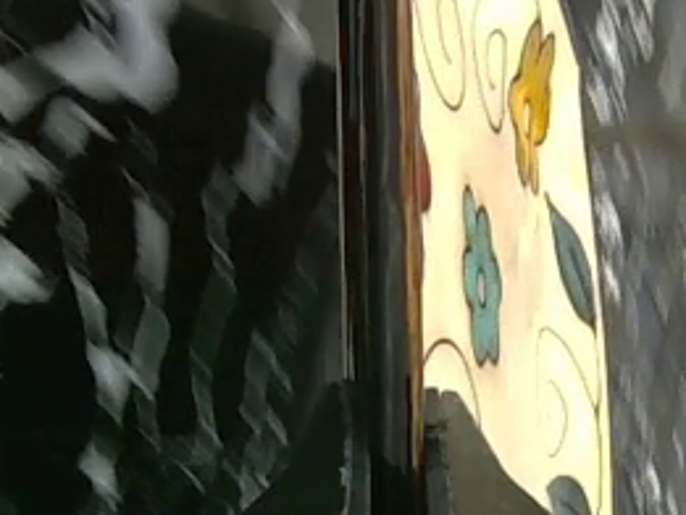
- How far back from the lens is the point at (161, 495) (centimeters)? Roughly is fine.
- about 23 centimeters
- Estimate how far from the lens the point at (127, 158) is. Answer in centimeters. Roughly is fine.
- about 23 centimeters
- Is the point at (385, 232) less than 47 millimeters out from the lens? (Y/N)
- N
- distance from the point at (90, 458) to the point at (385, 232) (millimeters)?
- about 126 millimeters
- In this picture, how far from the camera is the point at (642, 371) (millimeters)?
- about 515 millimeters
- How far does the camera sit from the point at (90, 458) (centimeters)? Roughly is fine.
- about 22 centimeters
